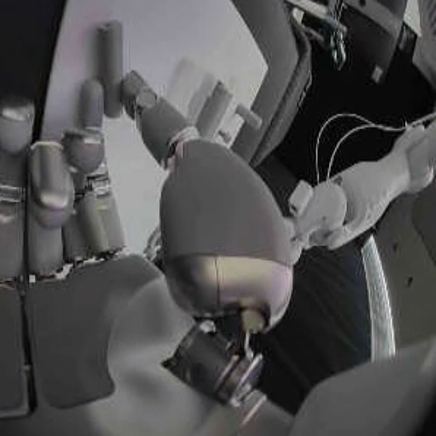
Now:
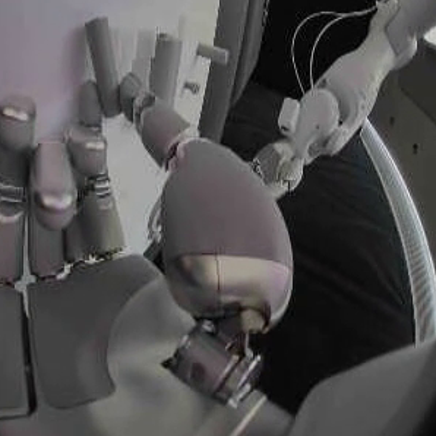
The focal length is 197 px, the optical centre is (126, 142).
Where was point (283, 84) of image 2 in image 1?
[301, 168]
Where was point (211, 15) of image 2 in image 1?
[256, 81]
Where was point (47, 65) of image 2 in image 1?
[132, 69]
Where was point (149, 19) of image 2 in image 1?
[210, 67]
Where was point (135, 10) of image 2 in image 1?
[202, 56]
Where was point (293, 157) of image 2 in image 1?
[294, 237]
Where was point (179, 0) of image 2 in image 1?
[235, 60]
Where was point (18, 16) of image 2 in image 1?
[126, 22]
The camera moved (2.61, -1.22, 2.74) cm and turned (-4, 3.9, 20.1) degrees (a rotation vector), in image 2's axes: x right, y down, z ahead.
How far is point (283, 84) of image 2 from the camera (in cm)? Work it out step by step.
Same point in image 1: (301, 168)
Lens distortion: too large to triangulate
Depth by eye ≈ 198.8 cm
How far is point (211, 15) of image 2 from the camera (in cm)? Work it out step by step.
Same point in image 1: (256, 81)
Lens distortion: too large to triangulate
Depth by eye ≈ 28.2 cm
